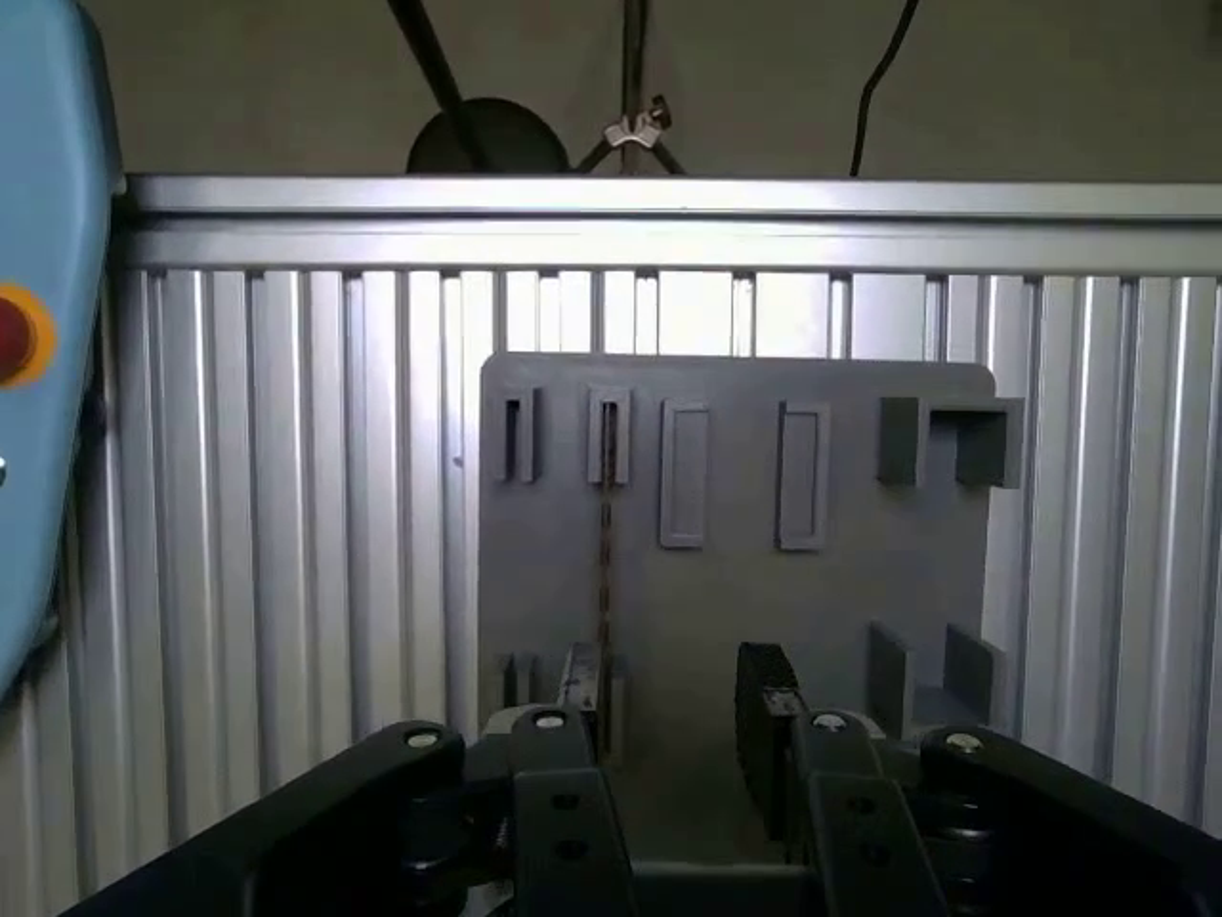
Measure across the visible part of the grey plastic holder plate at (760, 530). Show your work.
Actual span ≈ 20.5 cm
Edge pixels: (479, 604), (980, 615)
Span in pixels = √((980 - 479)² + (615 - 604)²) = 501 px
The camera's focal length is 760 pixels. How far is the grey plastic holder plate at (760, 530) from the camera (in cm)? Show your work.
Depth = focal length × actual span / span in pixels = 760 × 20.5 / 501 = 31.1 cm
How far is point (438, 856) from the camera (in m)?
0.102
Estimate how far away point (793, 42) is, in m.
1.063
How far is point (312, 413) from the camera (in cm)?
30.8
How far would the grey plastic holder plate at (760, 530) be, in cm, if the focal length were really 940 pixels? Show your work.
Depth = focal length × actual span / span in pixels = 940 × 20.5 / 501 = 38.5 cm
